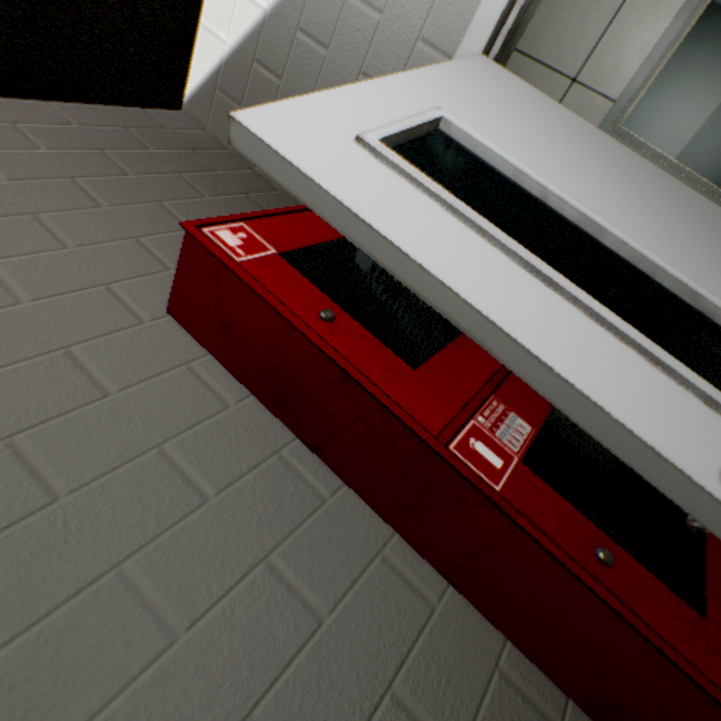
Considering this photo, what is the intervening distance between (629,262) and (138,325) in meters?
1.20

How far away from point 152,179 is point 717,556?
6.89 ft

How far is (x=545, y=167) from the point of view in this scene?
3.75ft

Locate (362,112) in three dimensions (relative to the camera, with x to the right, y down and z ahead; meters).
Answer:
(0.01, -0.55, 1.07)

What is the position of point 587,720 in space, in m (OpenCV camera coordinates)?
(0.48, 0.76, 1.03)

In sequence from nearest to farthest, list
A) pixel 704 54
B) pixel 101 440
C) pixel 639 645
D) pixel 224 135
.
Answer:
pixel 639 645 → pixel 101 440 → pixel 224 135 → pixel 704 54

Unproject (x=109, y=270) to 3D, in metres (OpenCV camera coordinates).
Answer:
(-0.70, -0.26, 1.42)

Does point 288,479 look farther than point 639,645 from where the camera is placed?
Yes

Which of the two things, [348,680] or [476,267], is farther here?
[348,680]

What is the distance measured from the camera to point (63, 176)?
1.64 m

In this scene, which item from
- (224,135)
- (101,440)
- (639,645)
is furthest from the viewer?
(224,135)

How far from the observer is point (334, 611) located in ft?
3.26

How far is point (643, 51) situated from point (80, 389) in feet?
15.4

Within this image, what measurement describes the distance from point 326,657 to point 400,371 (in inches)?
23.1

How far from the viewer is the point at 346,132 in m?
1.00

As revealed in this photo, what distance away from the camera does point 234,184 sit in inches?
81.8

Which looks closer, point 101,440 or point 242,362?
point 101,440

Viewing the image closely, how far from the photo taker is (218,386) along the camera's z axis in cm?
128

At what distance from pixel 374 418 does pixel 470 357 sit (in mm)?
377

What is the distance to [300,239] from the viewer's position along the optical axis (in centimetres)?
139

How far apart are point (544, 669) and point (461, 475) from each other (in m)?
0.49

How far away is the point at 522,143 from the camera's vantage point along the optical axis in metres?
1.19

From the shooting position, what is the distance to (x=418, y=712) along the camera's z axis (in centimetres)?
92
